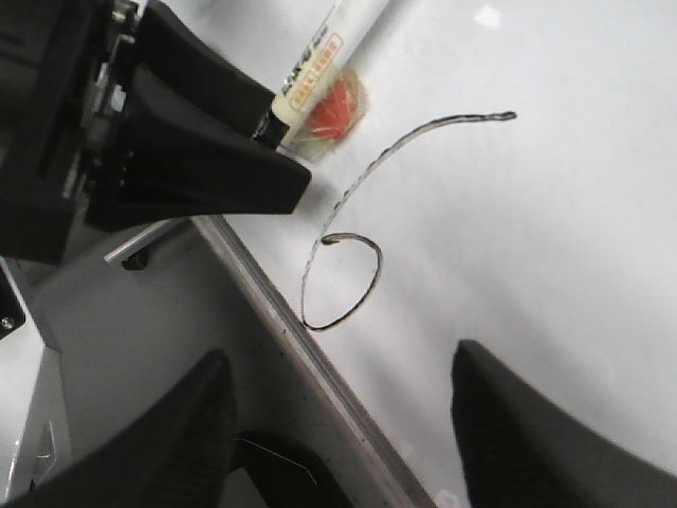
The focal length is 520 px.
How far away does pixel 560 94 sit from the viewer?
0.17 meters

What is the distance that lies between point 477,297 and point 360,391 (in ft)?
0.27

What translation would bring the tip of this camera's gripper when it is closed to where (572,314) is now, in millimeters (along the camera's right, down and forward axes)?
(76, -8, 56)

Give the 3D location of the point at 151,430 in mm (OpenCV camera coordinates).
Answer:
(-29, 29, 80)

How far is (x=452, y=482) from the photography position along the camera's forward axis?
0.721ft

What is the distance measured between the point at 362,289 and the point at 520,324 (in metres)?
0.07

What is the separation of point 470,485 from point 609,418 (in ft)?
0.32

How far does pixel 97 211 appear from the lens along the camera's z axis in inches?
7.08

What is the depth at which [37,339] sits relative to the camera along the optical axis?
34.5cm

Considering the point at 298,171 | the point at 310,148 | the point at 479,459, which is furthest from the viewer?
the point at 310,148

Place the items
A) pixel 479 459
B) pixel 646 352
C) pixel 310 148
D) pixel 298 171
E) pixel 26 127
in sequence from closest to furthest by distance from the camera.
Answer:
pixel 479 459 < pixel 26 127 < pixel 646 352 < pixel 298 171 < pixel 310 148

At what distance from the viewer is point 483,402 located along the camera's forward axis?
0.09 meters

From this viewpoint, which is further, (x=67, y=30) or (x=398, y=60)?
(x=398, y=60)

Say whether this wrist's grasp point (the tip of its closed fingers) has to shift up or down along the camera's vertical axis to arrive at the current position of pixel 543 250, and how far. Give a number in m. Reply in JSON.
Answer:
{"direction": "up", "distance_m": 0.029}

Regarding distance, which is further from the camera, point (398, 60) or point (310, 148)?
point (310, 148)

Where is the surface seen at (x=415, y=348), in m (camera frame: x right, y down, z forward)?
(0.031, 0.045, 0.220)

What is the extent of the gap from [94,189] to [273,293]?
121mm

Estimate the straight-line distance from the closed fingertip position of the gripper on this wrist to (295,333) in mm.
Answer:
149

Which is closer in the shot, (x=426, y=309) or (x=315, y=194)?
(x=426, y=309)

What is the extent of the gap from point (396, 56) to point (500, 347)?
11.8 centimetres

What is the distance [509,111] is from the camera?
0.18m

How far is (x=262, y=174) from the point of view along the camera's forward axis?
194mm

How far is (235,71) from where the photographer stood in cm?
20.8

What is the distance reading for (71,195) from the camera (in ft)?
0.50

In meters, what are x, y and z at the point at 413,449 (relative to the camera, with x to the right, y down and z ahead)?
(0.031, 0.092, 0.233)

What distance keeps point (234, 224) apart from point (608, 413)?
0.661ft

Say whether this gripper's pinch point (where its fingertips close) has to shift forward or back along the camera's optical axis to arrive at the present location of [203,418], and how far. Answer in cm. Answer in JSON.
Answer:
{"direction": "back", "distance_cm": 3.3}
